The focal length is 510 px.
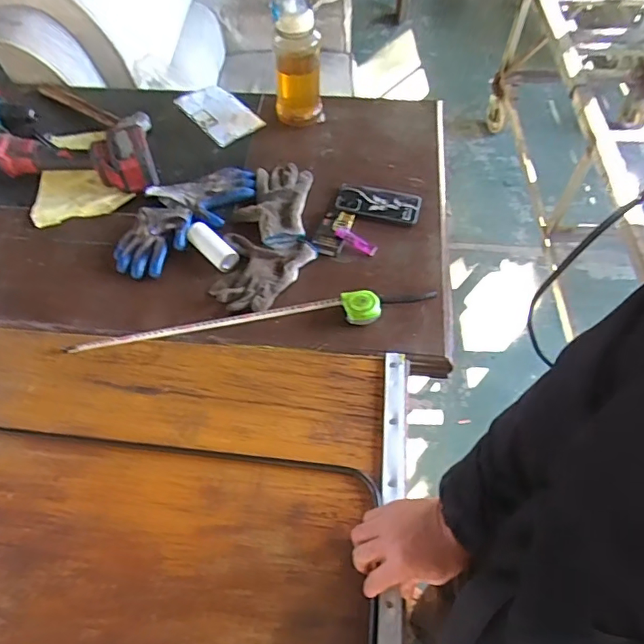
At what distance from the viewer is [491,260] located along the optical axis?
1874 mm

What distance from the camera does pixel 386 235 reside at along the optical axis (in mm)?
932

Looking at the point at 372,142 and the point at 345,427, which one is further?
the point at 372,142

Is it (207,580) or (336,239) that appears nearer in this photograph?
(207,580)

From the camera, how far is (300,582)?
624 mm

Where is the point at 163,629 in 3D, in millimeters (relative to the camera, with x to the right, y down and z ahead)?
(-195, 379, 594)

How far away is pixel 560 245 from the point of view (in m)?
1.739

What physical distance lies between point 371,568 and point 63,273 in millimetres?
718

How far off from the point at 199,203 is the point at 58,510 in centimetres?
57.9

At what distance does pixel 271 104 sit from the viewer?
113.0 centimetres

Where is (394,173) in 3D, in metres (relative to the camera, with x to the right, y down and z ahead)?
(0.143, -0.291, 1.019)

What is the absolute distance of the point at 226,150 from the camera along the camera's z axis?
3.588ft

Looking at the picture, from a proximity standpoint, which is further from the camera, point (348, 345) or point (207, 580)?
point (348, 345)

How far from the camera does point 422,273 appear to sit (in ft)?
2.946

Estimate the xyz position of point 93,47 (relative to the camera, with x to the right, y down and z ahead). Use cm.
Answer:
(-58.9, -70.3, 132.9)

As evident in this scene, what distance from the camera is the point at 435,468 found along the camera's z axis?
1.457m

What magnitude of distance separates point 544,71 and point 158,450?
2296mm

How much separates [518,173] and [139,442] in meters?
1.946

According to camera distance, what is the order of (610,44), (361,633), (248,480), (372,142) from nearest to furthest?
1. (361,633)
2. (248,480)
3. (372,142)
4. (610,44)

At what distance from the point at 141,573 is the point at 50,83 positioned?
1174mm

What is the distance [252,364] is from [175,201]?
1.262 feet

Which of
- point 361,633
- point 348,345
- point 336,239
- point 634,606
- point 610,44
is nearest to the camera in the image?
point 634,606

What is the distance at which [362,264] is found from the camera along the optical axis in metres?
0.907
